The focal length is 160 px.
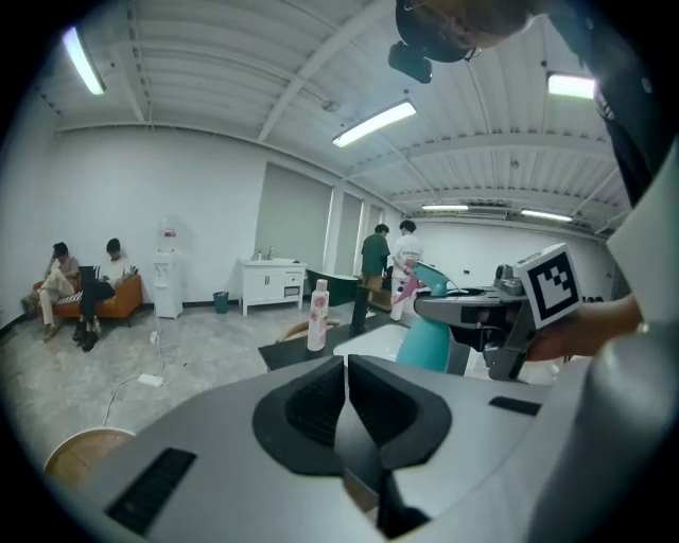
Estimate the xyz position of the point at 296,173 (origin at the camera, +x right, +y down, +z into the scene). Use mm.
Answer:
(-846, -1862, 2675)

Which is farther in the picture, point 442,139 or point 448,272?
point 448,272

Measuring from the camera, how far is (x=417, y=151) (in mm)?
1923

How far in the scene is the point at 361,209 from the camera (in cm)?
387.5

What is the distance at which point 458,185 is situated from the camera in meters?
2.665

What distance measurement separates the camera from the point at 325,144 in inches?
89.31

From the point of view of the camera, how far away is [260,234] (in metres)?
2.493

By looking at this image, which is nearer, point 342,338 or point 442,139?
point 342,338

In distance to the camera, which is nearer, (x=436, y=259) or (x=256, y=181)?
(x=256, y=181)

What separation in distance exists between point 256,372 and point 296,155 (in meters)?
3.100

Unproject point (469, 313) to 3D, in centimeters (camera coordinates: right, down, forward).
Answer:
(13.7, 4.4, 14.3)

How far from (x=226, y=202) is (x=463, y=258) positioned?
5.534 m

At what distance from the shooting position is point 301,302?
2946 mm

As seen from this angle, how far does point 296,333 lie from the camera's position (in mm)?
795

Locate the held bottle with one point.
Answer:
(431, 343)

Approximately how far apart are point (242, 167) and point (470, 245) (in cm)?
549.9

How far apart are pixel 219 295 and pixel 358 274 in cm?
312.9

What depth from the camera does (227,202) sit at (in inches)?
78.79
